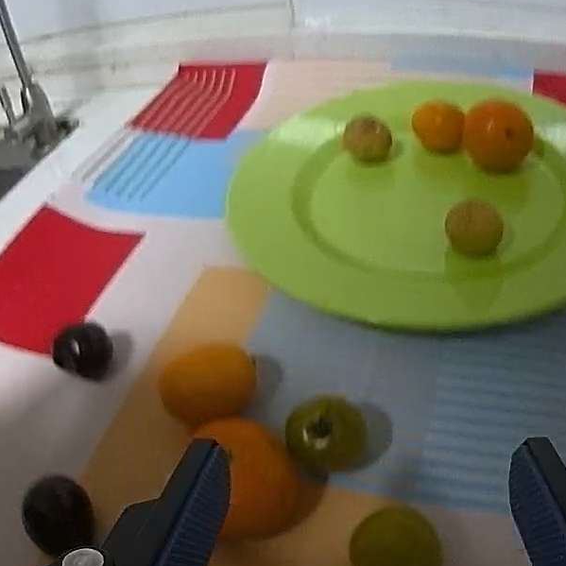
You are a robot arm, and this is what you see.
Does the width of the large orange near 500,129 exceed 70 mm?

no

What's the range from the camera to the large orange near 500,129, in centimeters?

29.3 cm

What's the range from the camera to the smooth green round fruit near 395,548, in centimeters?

15.5 cm

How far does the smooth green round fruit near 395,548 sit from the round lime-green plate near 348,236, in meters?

0.166 m

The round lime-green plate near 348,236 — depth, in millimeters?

286 mm

